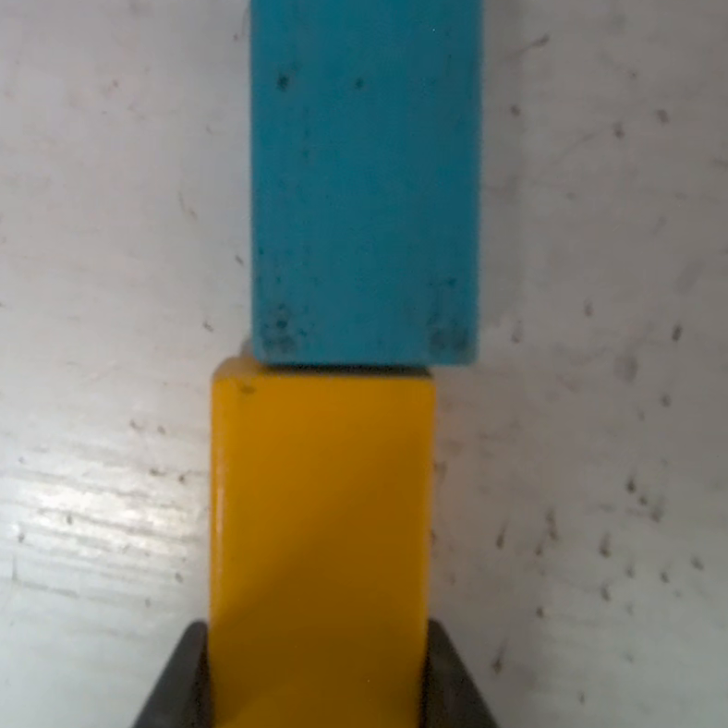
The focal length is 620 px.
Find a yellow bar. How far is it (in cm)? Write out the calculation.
Position in the image: (320, 502)
Endpoints: (209, 608), (426, 614)
Apparent size = √((426 − 209)² + (614 − 608)²) = 217 px
Physical size ≈ 2.9 cm
Distance from the camera = focal length × physical size ÷ apparent size = 620 × 2.9 ÷ 217 = 8.3 cm
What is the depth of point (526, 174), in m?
0.092
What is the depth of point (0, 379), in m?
0.099
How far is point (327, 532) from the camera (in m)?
0.082
